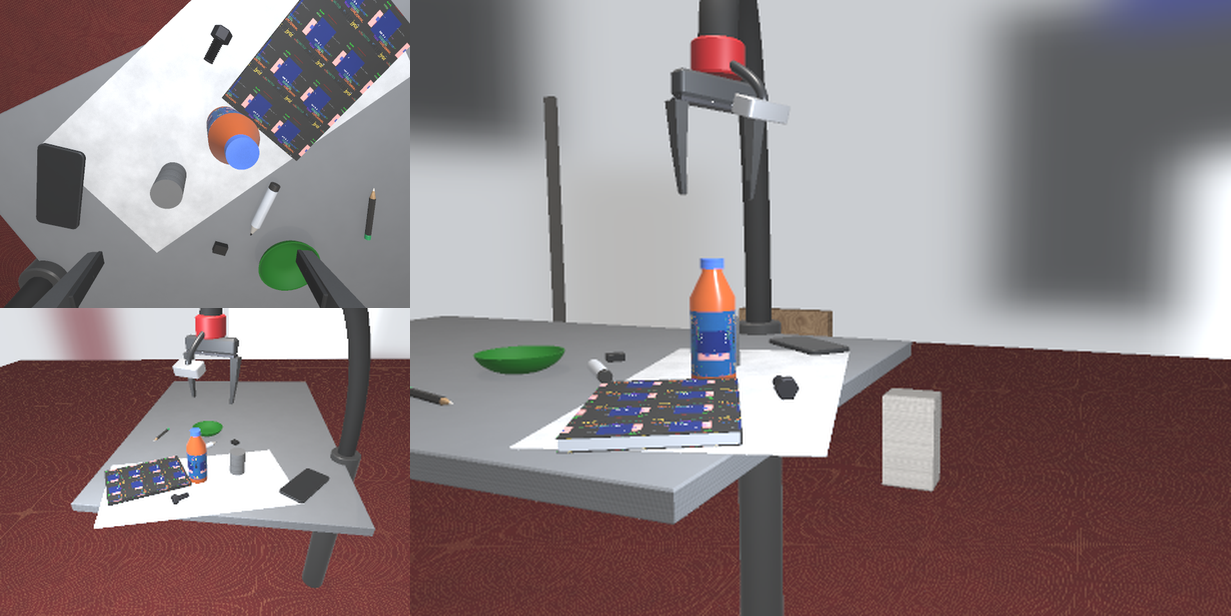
Measured from the camera, the farther of the book near (318, 68) and the spot at (200, 269) is the spot at (200, 269).
Between the spot at (196, 184) and the bottle near (237, 145), the one that lies farther from the camera is the spot at (196, 184).
In camera coordinates, the bowl near (283, 266) has a depth of 42.2 centimeters.
From where the picture was taken, the spot at (95, 247) is about 40.8 centimeters away.
Comparing the cylinder near (169, 186) and the marker near (264, 206), the smaller distance from the camera belongs to the cylinder.
Measured from the camera, the spot at (245, 1) is 28.2 centimeters away.
